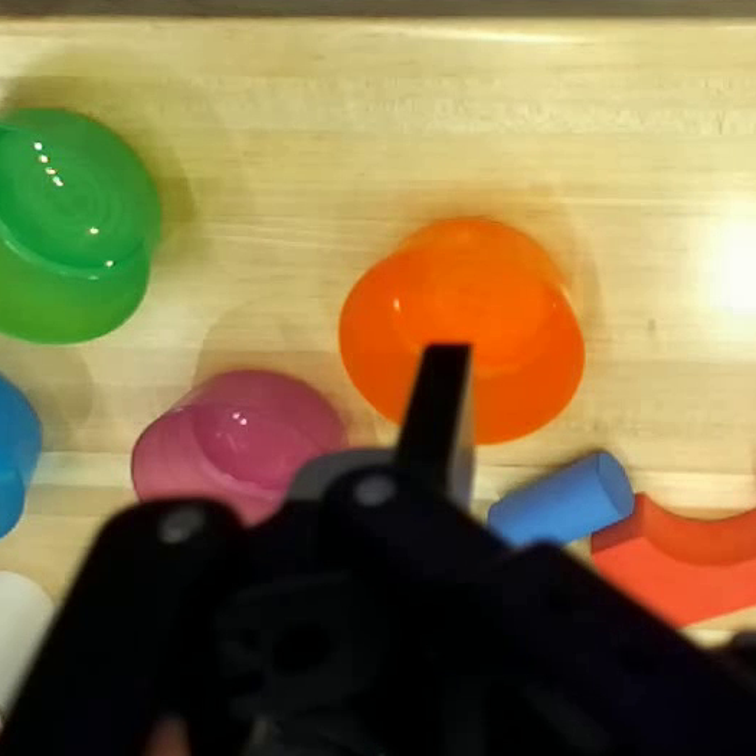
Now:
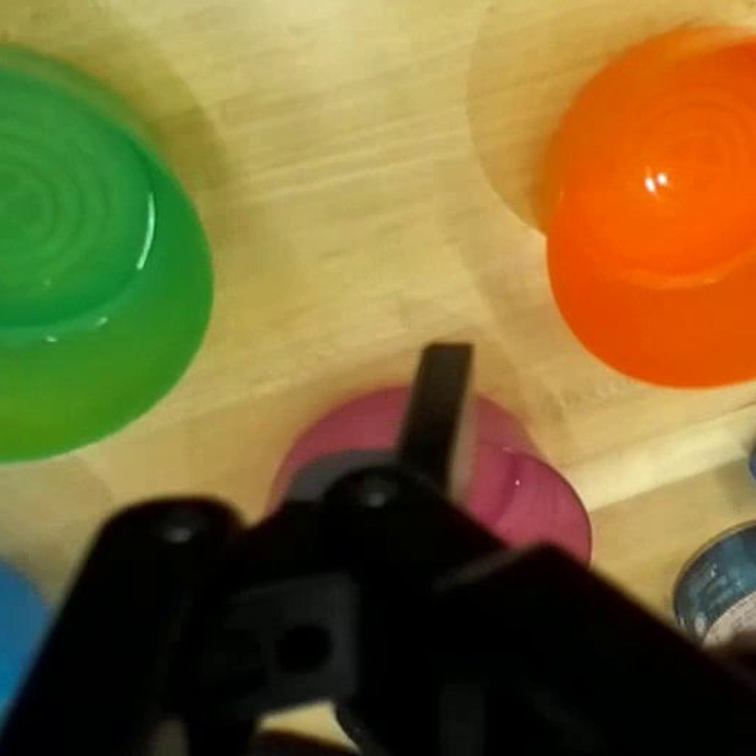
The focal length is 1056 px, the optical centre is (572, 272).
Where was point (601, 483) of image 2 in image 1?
hidden
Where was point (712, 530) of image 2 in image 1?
hidden
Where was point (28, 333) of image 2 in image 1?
[64, 269]
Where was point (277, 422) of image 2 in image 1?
[193, 367]
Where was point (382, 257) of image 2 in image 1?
[274, 291]
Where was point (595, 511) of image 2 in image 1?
hidden
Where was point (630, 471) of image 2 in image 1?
hidden
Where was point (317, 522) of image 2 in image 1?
on the gripper
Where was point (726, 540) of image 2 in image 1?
hidden
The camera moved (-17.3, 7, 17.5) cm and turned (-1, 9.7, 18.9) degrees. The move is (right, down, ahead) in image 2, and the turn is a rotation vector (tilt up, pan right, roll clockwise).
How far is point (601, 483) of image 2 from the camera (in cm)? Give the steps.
Match in image 1: hidden, so can't triangulate
Estimated depth ≈ 41.7 cm
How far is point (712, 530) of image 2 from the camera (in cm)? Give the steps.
Match in image 1: hidden, so can't triangulate
Estimated depth ≈ 44.7 cm
